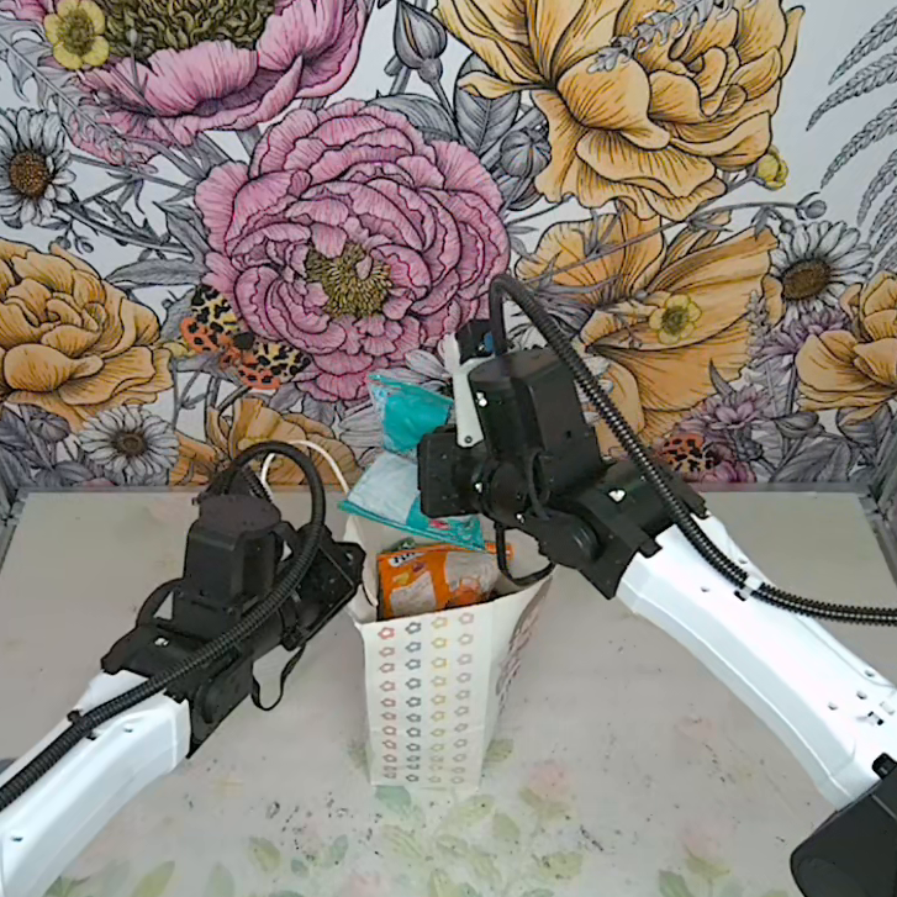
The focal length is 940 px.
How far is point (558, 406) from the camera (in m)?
0.597
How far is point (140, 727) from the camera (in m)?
0.555
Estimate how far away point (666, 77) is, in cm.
88.4
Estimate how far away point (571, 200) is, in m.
0.971
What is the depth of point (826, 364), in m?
1.130
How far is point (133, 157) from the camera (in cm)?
93.8
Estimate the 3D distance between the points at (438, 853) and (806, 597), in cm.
51.3
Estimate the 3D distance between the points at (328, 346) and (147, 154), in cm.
28.0
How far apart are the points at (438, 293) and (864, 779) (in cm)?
72.8
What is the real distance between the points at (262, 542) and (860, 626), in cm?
37.7
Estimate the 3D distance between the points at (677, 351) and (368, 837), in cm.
66.2
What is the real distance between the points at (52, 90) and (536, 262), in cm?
51.0
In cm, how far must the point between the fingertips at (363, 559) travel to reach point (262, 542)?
20.7
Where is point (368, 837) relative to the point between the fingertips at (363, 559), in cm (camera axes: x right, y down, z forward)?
0.0, 27.5, 9.4
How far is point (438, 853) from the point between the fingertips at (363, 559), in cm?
30.7
